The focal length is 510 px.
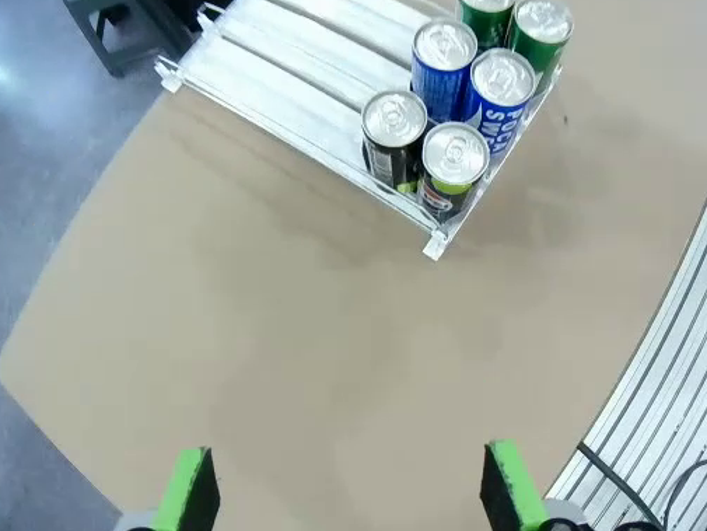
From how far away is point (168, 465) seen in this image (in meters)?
0.476

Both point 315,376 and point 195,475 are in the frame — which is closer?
point 195,475

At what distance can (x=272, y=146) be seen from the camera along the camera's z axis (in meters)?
0.525

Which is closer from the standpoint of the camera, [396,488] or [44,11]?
[396,488]

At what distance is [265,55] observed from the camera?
0.542 metres

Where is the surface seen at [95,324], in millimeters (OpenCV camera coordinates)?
(-289, 63, 512)

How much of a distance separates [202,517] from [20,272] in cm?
178.5

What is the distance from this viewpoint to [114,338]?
1.661ft

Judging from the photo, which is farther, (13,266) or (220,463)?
(13,266)

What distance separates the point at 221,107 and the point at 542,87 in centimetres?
34.4

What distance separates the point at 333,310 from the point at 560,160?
0.930 feet

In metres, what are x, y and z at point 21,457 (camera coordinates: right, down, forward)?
(-1.138, 0.638, 1.369)

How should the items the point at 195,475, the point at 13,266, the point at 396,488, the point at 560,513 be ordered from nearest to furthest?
the point at 560,513, the point at 195,475, the point at 396,488, the point at 13,266

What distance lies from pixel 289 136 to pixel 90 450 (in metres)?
0.412

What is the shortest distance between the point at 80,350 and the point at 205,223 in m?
0.207

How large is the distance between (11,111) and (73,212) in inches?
25.40

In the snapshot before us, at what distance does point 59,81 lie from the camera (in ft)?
5.411

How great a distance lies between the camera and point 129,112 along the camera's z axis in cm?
158.0

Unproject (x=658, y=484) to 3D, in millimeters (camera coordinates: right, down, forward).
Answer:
(406, 281, 535)

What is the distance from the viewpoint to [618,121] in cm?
49.6

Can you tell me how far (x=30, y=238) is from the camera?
1526mm

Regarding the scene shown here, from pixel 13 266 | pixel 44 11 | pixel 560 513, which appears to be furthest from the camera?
pixel 44 11

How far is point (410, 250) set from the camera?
49.3 centimetres
